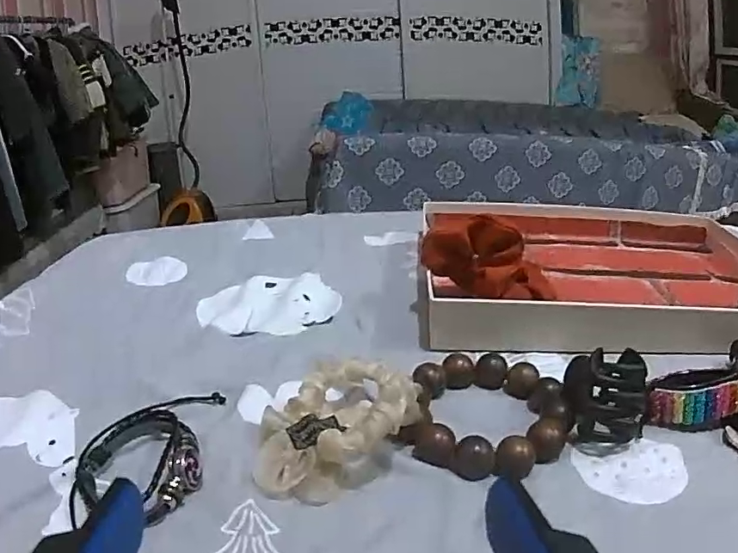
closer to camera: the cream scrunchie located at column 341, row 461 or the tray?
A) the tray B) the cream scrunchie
B
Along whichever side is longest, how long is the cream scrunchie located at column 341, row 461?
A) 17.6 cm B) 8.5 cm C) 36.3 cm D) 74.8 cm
B
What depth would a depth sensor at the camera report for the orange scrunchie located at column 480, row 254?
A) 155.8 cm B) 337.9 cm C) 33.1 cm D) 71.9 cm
C
